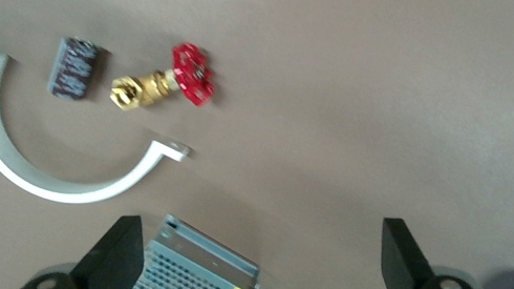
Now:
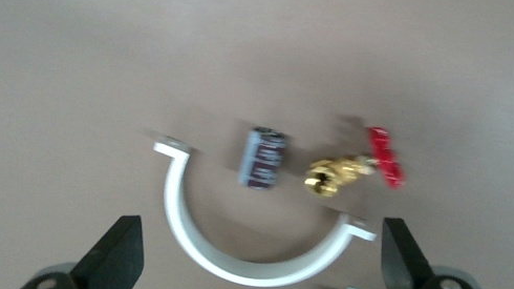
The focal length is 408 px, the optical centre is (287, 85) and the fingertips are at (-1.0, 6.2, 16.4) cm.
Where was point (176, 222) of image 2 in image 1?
out of view
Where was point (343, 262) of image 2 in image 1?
[159, 185]
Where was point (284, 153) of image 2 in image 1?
[98, 66]
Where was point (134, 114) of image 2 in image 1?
out of view
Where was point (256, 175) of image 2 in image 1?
[60, 82]
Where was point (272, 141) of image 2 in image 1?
[79, 48]
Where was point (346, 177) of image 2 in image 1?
[153, 91]
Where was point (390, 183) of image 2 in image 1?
[195, 100]
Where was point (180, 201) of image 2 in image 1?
out of view
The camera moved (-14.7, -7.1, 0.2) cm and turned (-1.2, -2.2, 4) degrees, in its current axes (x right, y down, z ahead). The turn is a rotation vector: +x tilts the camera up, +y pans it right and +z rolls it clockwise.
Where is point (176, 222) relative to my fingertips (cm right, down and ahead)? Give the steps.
In image 1: out of view, so can't triangulate
Depth ≈ 34.6 cm
Right of the camera = (x - centre x) · depth / focal length = (176 - 287) · 34.6 / 408 = -9.4 cm
Down from the camera = (y - centre y) · depth / focal length = (222 - 85) · 34.6 / 408 = 11.6 cm
From the fingertips = (right, down, depth) - fingertips = (-9.4, 11.6, 34.6) - (-1.0, 6.2, 16.4) = (-8.4, 5.4, 18.2) cm
Would the fingertips close on that exact spot? no
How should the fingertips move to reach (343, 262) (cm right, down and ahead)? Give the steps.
In image 1: (159, 185)
Lens distortion: small
Corrected for the turn = (159, 185) rotated by (1.2, 2.2, -4) degrees = (183, 183)
Parallax in x = 183 - 343 = -160 px
Pixels from centre = 183 - 287 = -104 px
Depth = (focal length · move right - pixels from centre · move ahead) / parallax = (408 · (-14.7) - (-104) · 0.2) / (-160) = (-5997.6 - (-20.8)) / (-160) = -5976.8 / (-160) = 37.4 cm
Right of the camera = (x - centre x) · depth / focal length = (343 - 287) · 37.4 / 408 = 5.1 cm
Down from the camera = (y - centre y) · depth / focal length = (262 - 85) · 37.4 / 408 = 16.2 cm
From the fingertips = (right, down, depth) - fingertips = (5.1, 16.2, 37.4) - (-1.0, 6.2, 16.4) = (6.1, 10.0, 21.0) cm
Would the fingertips close on that exact spot? no
